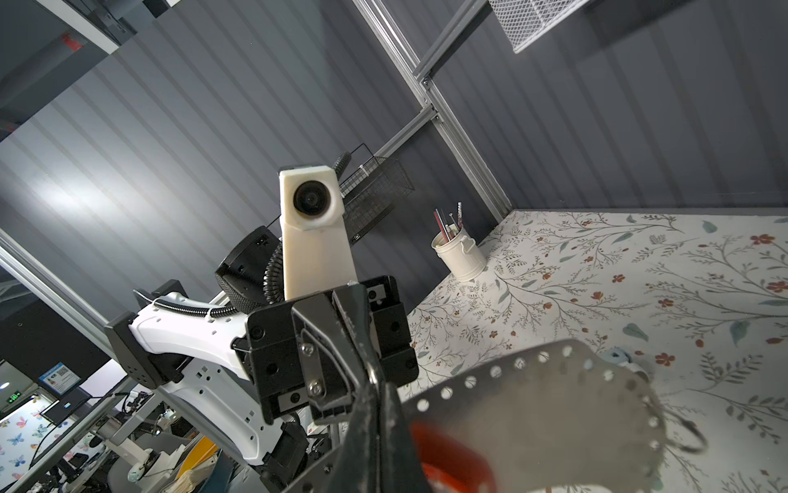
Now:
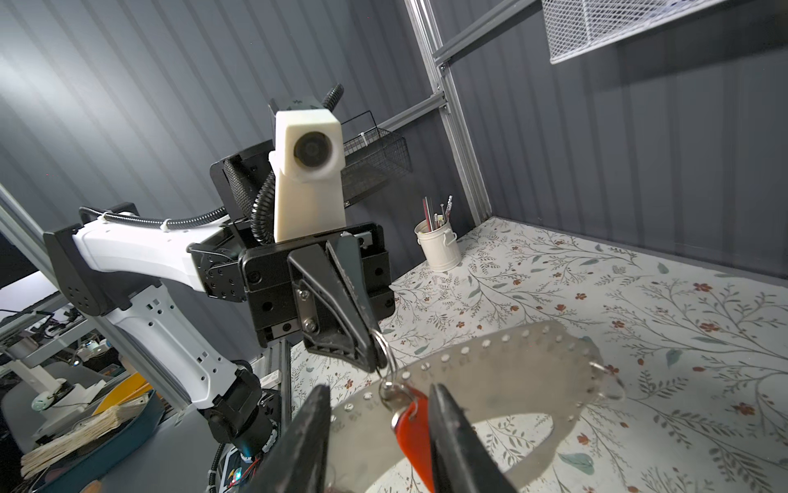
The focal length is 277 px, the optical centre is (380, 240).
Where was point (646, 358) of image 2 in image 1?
[706, 337]
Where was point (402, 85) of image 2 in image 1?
[390, 110]
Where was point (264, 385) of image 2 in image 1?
[310, 432]
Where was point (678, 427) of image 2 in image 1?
[759, 417]
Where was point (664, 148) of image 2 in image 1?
[670, 97]
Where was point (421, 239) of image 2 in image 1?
[440, 252]
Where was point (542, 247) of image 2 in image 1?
[568, 232]
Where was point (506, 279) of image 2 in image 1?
[535, 275]
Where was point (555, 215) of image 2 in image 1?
[577, 194]
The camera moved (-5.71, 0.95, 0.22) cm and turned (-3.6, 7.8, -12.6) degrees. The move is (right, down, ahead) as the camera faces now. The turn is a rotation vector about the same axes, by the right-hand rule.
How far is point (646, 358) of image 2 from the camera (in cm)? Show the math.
Match in image 1: (706, 337)
Lens distortion: small
Corrected for the turn = (706, 337) rotated by (3.6, -7.8, 12.6) degrees = (600, 362)
Parallax in x = 600 - 646 = -46 px
Pixels from centre = 600 - 380 = 220 px
Depth = (focal length · move right - pixels from centre · move ahead) / parallax = (277 · (-5.71) - 220 · 0.22) / (-46) = (-1581.67 - 48.4) / (-46) = -1630.07 / (-46) = 35.4 cm
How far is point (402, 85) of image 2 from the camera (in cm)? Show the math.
Match in image 1: (390, 110)
Lens distortion: small, but non-square pixels can throw off triangulation
Depth ≈ 77.0 cm
